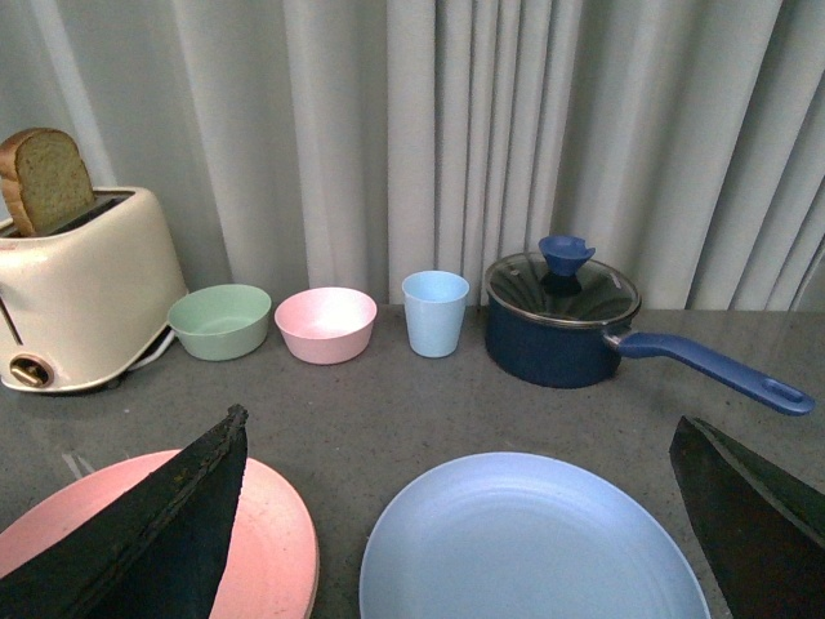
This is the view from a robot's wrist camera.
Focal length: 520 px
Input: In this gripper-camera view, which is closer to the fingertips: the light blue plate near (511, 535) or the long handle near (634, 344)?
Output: the light blue plate
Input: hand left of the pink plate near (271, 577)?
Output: no
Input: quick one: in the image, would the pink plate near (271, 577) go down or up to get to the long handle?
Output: up
